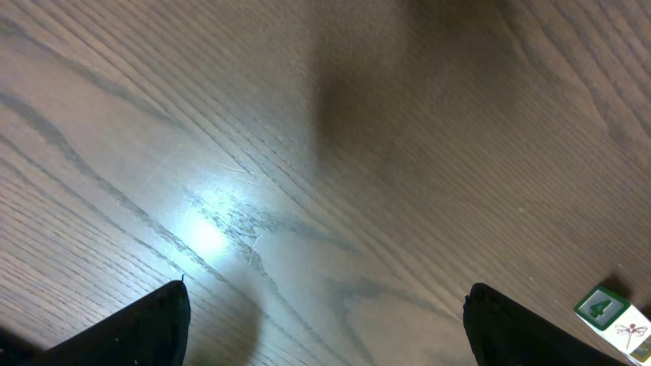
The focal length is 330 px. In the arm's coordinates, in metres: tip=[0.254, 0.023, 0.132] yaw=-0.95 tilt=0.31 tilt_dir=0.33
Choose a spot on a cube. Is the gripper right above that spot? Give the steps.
Cube: pixel (613, 318)
Going straight down, the gripper lands at: (308, 199)
Error right in the image ≈ 0.224 m
Error up in the image ≈ -0.086 m
Image right, in the arm's axes = (cos(yaw), sin(yaw)) = (cos(-0.95), sin(-0.95)) = (0.582, -0.813)
Image up, in the arm's axes = (-sin(yaw), cos(yaw)) = (0.813, 0.582)
Move = error right × image right + error up × image up = 0.224 × (0.582, -0.813) + (-0.086) × (0.813, 0.582) = (0.060, -0.232) m
Target = tip + move = (0.254, 0.023) + (0.060, -0.232) = (0.314, -0.209) m
Distance to move = √(0.060² + (-0.232)²) = 0.240 m
Lined up (within 0.02 m)? 0.240 ≥ 0.02, so no
